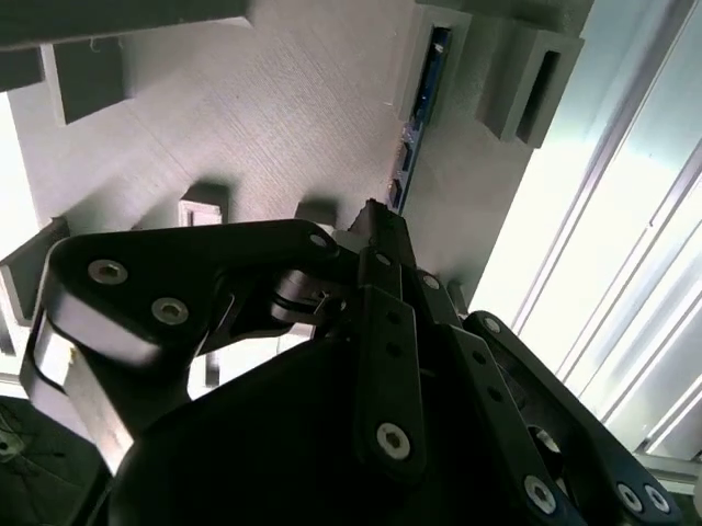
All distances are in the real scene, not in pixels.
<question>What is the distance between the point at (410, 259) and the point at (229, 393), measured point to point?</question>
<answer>Roughly 81 mm in a straight line.</answer>
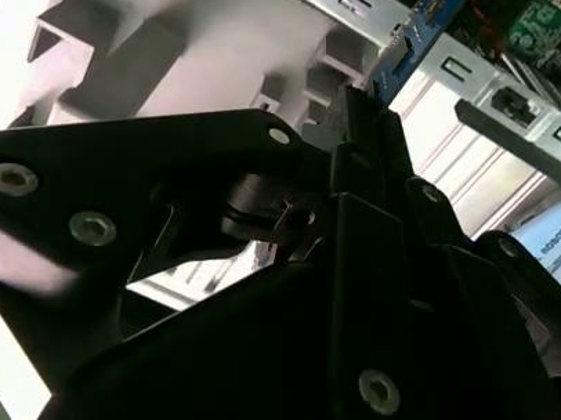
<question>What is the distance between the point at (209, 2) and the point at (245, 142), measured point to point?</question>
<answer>Roughly 272 mm in a straight line.</answer>
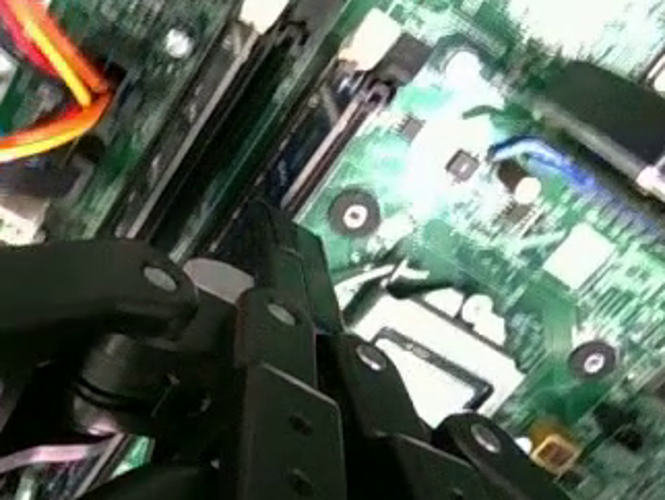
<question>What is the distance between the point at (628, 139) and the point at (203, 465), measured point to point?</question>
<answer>Roughly 80 mm in a straight line.</answer>
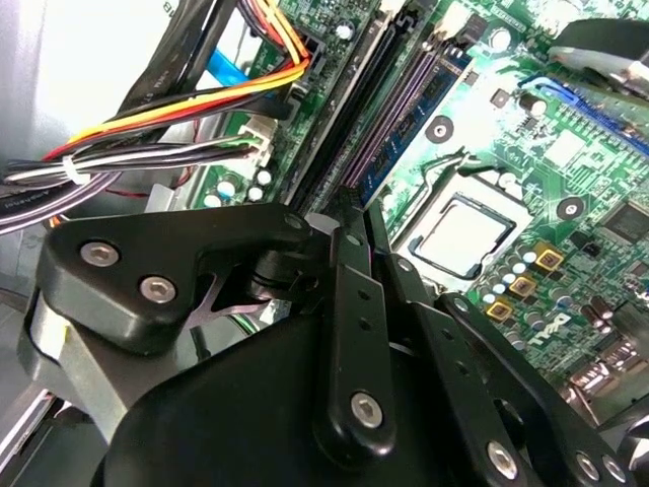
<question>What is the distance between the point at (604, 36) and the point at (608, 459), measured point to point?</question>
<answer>Roughly 104 mm in a straight line.</answer>
